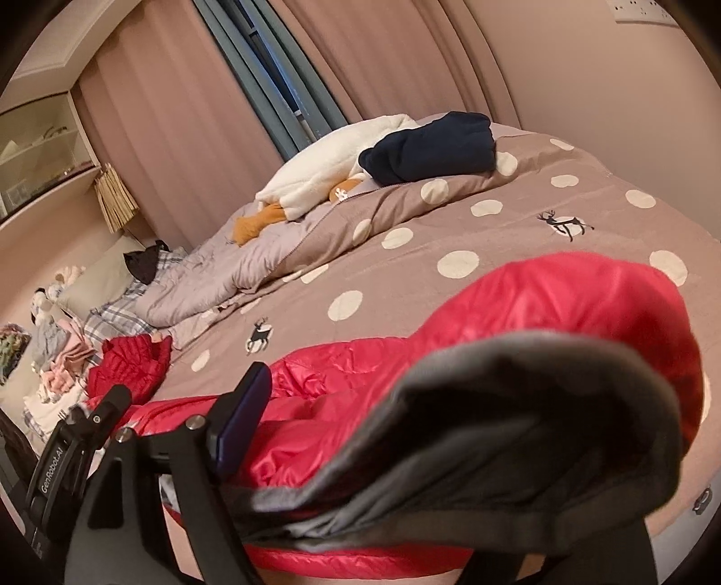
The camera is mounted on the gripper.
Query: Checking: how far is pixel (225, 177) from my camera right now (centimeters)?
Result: 126 centimeters
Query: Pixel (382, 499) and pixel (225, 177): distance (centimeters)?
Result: 155 centimeters
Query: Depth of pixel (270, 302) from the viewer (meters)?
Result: 0.58 meters
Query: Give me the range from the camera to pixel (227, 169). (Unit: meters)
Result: 1.23 meters
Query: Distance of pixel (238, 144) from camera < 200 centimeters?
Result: yep
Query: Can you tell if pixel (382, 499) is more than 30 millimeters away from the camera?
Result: yep
